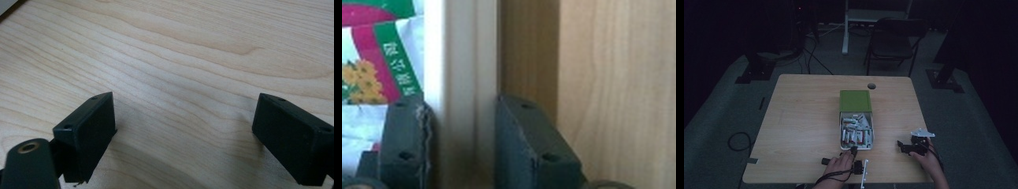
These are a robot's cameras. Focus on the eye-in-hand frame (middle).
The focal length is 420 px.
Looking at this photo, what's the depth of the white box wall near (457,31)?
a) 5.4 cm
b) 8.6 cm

b

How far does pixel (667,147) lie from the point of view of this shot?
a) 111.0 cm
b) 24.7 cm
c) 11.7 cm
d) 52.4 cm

c

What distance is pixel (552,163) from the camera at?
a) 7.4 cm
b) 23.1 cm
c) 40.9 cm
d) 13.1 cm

a

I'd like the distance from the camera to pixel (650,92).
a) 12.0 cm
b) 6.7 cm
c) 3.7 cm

a

